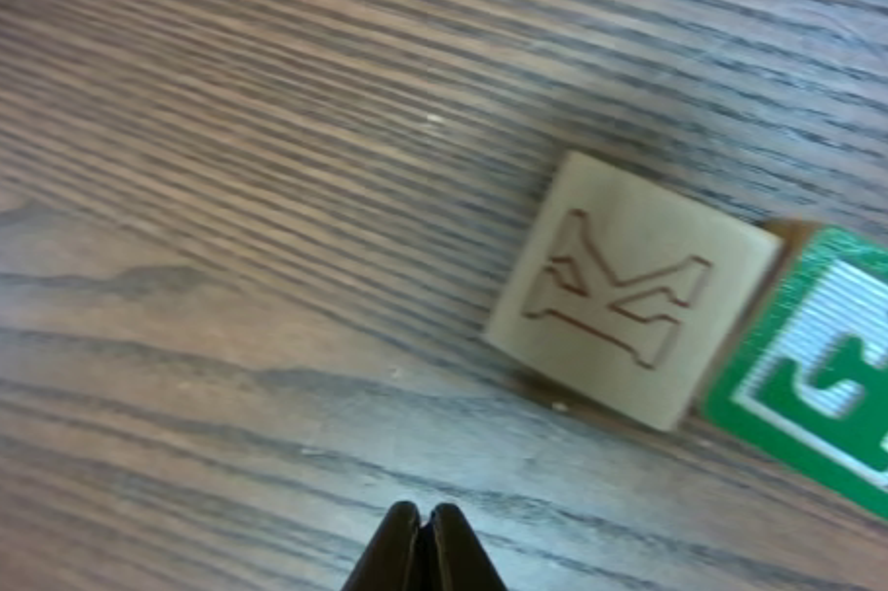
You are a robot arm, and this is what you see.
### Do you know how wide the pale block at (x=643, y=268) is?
about 3 centimeters

